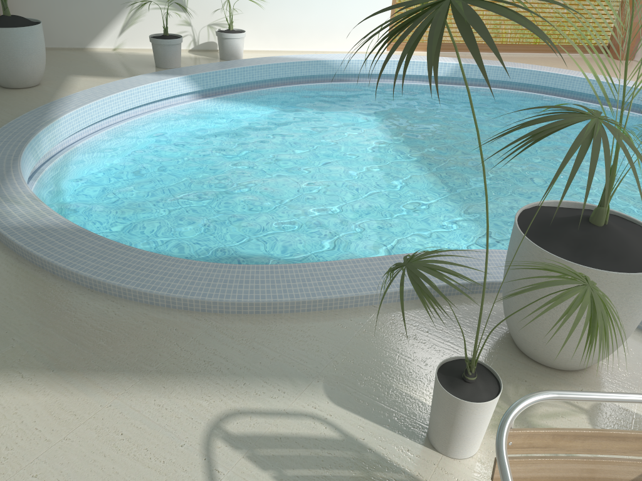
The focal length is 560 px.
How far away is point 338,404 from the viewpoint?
237cm

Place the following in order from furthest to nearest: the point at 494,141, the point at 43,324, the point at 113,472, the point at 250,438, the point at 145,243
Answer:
the point at 494,141 → the point at 145,243 → the point at 43,324 → the point at 250,438 → the point at 113,472

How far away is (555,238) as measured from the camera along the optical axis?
2396 millimetres

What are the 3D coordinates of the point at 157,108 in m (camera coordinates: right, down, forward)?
(-1.91, -1.55, 6.51)

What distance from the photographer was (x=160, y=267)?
3.05 m

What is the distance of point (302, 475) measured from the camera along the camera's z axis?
2.06 metres

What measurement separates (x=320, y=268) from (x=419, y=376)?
870mm

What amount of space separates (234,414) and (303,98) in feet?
18.2

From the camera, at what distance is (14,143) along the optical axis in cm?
446

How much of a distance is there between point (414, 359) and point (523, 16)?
1745mm

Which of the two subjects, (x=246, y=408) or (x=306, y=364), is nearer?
(x=246, y=408)

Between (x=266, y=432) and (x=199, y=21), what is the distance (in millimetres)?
7026

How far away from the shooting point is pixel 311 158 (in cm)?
545

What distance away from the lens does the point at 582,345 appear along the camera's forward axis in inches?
95.4

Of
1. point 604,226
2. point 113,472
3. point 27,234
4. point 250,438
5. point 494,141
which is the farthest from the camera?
point 494,141

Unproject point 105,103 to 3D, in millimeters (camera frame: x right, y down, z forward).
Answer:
(-2197, -1400, 5656)

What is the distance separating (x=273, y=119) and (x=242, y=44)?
1904mm

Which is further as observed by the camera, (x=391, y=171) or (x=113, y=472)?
(x=391, y=171)

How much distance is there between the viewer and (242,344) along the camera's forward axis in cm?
267

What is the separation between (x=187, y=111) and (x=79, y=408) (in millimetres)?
4762

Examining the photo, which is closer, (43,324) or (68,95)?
(43,324)

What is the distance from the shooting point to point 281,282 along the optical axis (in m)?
2.99

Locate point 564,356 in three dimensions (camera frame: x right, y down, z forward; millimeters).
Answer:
(1097, 524, 2504)
